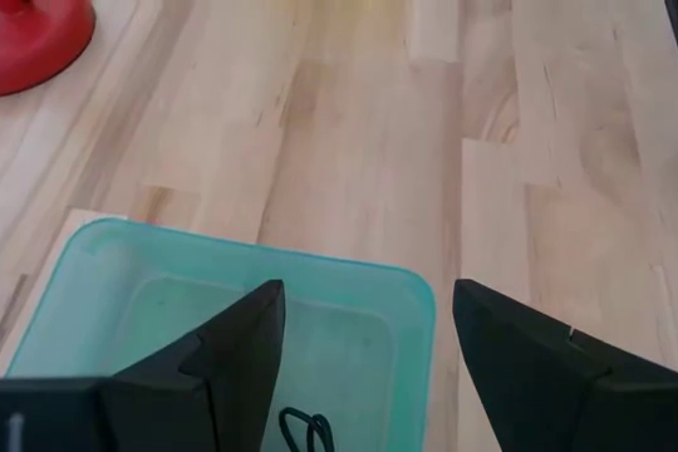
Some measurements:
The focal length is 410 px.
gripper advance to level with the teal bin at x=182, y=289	5.4 in
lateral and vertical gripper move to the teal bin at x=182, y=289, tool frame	4.3 in to the left and 2.7 in down
